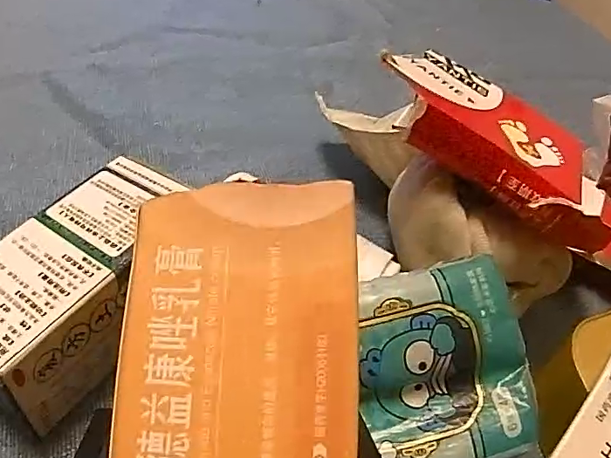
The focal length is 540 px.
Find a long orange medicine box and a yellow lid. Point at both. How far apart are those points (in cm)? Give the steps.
Long orange medicine box: pixel (232, 445), depth ~ 9.2 cm
Yellow lid: pixel (581, 358), depth ~ 12.6 cm
Gap across the image ~ 9.9 cm
Depth gap = 12.6 - 9.2 = 3.4 cm
Total distance = sqrt(gap across the image**2 + depth gap**2) = sqrt(9.9**2 + 3.4**2) = 10.5 cm
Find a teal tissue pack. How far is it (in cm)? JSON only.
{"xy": [442, 366], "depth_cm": 12.1}
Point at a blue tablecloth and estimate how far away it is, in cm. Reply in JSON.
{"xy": [58, 70], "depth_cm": 27.6}
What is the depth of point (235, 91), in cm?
26.5
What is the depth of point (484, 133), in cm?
13.2
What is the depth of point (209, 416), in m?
0.10
